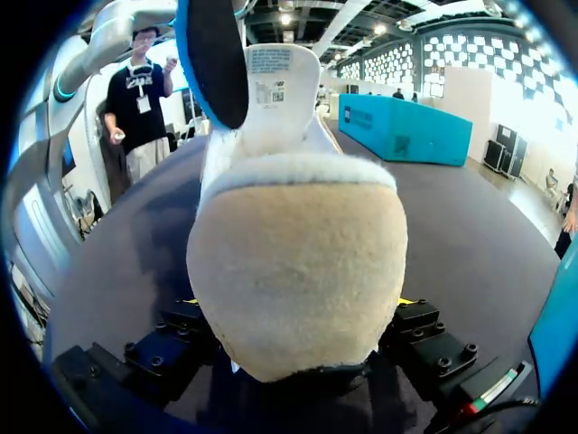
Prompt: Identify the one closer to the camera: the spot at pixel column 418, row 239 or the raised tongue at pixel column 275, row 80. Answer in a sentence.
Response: When the spot at pixel column 418, row 239 and the raised tongue at pixel column 275, row 80 are compared by distance to the camera, the closer is the raised tongue at pixel column 275, row 80.

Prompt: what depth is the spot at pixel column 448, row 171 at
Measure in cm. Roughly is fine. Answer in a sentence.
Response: The spot at pixel column 448, row 171 sits 35 cm from the camera.

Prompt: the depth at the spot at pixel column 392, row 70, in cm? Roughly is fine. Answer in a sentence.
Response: From the lens, the spot at pixel column 392, row 70 is about 406 cm away.

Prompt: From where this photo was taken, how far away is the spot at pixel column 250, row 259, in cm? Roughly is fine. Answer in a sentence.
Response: The estimated depth of the spot at pixel column 250, row 259 from the camera is 4 cm.

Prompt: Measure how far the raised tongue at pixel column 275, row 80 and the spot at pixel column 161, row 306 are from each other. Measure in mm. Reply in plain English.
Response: Straight-line distance, the raised tongue at pixel column 275, row 80 to the spot at pixel column 161, row 306: 210 mm.

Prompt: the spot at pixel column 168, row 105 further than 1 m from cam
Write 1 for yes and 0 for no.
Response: 1

